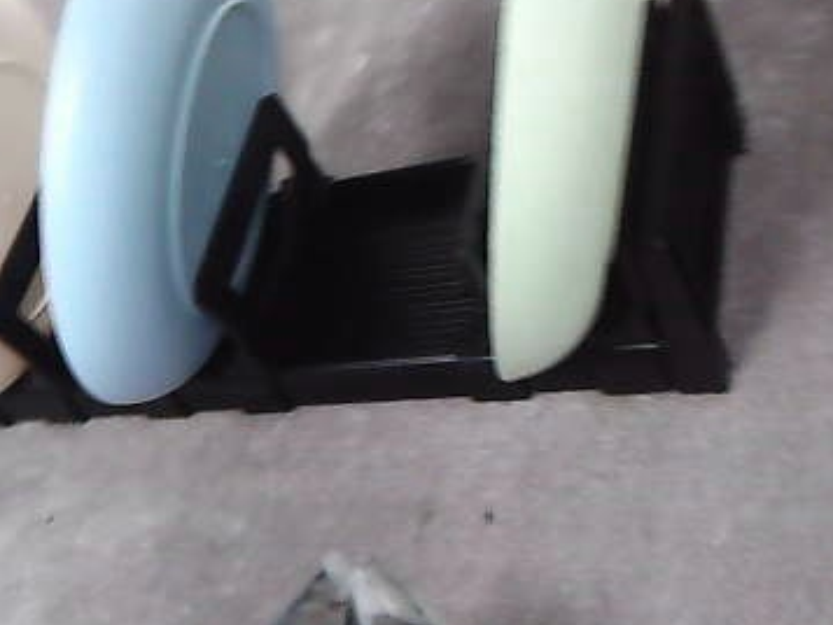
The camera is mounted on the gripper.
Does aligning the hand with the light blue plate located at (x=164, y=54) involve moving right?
No
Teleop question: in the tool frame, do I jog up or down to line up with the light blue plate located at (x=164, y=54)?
Up
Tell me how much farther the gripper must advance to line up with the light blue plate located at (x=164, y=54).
0.230 metres
